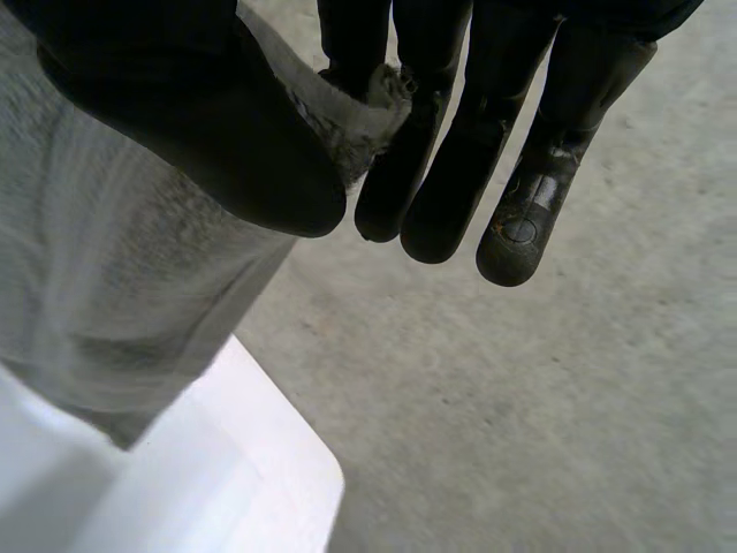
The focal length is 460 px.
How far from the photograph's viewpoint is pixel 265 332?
750 millimetres

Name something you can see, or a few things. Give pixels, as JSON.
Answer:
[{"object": "towel", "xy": [128, 300]}]

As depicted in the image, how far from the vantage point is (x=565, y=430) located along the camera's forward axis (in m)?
0.690

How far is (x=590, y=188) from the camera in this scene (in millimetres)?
612

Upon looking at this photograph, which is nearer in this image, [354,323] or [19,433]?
[19,433]

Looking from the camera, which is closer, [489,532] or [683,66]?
[683,66]

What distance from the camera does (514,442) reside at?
71.0 cm

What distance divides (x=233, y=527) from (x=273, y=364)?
291 millimetres

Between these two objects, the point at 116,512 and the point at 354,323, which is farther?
the point at 354,323

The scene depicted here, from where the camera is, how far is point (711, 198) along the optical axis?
581 millimetres

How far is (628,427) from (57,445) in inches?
28.41

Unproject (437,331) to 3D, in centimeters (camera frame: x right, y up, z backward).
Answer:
(11.2, -9.0, -70.3)

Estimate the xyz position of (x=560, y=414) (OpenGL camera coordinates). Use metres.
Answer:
(0.298, -0.215, -0.687)

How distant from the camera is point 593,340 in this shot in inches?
25.81

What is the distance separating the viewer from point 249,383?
700mm

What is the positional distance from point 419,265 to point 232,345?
32.6 centimetres

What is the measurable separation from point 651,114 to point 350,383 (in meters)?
0.572

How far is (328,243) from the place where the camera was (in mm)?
706
